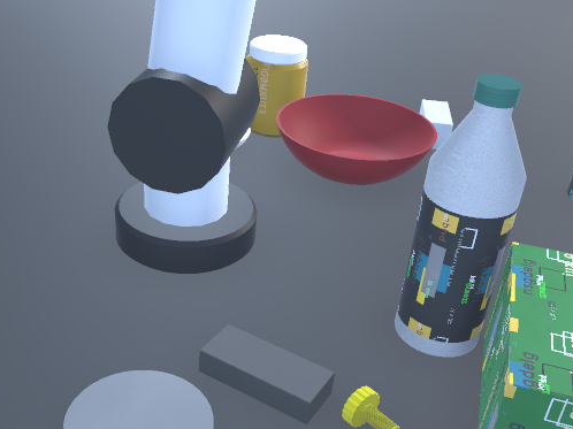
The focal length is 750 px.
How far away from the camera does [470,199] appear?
1.725 feet

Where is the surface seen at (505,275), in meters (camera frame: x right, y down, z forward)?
(0.167, 0.047, 0.576)

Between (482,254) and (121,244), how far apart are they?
320mm

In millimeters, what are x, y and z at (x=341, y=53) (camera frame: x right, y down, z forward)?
(87, -260, 1225)

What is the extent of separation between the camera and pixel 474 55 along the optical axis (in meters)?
1.268

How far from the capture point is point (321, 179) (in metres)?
0.840

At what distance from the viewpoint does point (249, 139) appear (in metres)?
0.915

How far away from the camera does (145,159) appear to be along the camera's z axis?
0.619 m

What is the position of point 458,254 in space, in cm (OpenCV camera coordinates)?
(12.5, 2.9, 54.8)

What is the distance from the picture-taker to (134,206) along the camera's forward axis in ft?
2.255

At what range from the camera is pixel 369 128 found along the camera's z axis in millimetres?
917

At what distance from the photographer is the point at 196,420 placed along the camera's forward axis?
0.507 m

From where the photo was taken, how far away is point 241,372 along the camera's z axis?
531 millimetres

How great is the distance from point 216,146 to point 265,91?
1.015 feet
